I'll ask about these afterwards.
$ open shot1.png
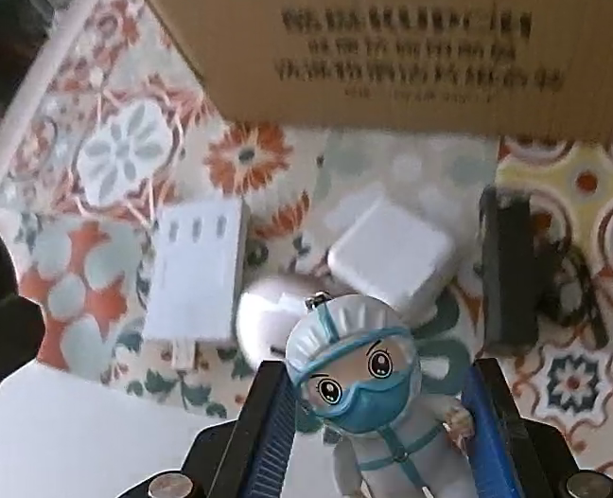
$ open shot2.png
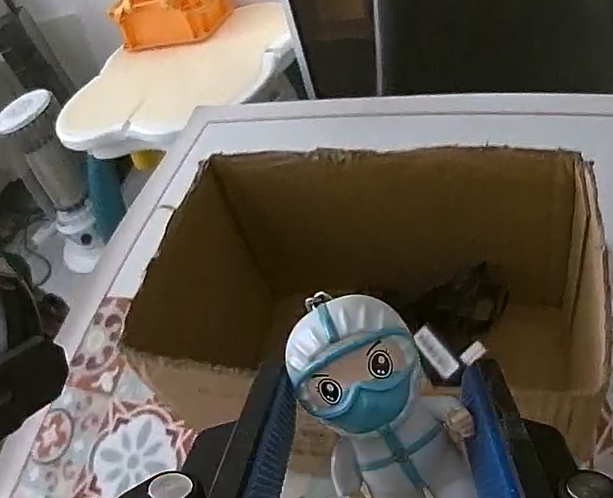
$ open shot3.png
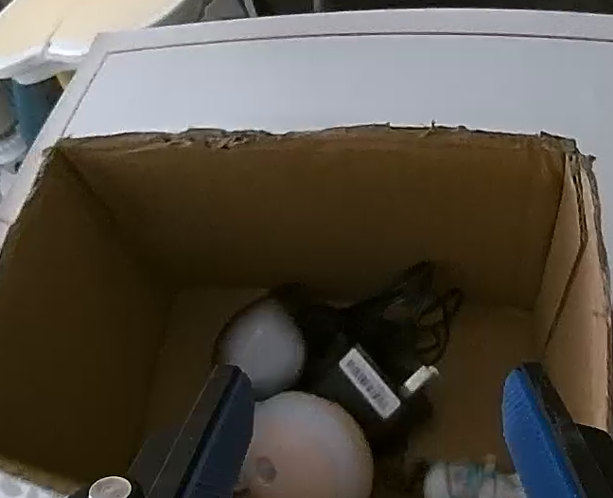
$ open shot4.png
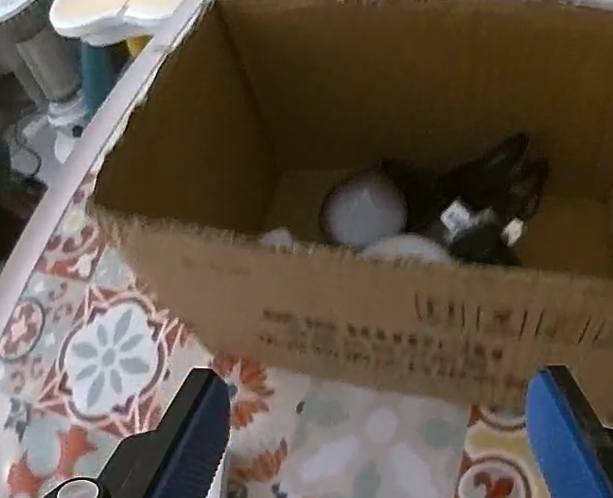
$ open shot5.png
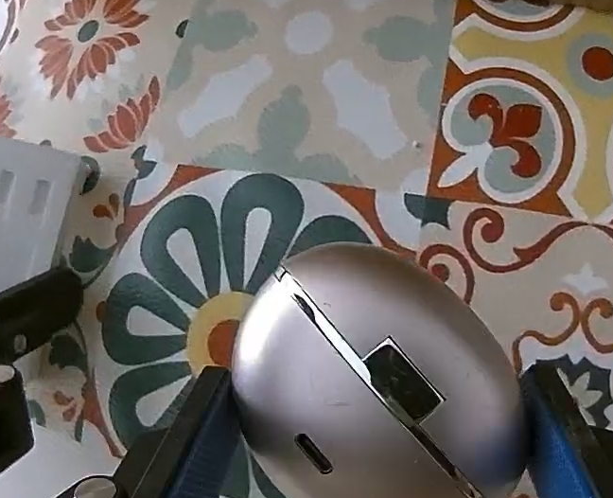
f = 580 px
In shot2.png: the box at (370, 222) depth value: 369 mm.
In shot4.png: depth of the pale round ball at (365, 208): 329 mm.
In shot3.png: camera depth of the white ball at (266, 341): 298 mm.
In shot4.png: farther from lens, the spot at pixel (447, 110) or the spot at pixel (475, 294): The spot at pixel (447, 110).
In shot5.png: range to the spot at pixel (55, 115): 198 mm.
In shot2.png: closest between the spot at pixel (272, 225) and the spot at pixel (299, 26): The spot at pixel (272, 225).
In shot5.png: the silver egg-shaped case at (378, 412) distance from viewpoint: 96 mm.
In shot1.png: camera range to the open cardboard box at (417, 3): 204 mm.
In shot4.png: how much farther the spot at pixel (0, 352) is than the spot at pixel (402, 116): 63 mm.
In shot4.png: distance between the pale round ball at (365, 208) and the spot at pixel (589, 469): 257 mm.
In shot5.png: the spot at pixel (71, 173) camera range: 175 mm.
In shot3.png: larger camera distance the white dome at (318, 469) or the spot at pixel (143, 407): The spot at pixel (143, 407).
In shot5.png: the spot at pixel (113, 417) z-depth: 166 mm.
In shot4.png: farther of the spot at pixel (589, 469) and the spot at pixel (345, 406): The spot at pixel (345, 406).
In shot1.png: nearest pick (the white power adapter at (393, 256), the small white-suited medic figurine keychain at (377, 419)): The small white-suited medic figurine keychain.
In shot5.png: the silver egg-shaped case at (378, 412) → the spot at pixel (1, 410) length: 74 mm.
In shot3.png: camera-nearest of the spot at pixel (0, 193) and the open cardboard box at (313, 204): The open cardboard box at (313, 204).
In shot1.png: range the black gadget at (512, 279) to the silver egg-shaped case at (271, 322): 102 mm.
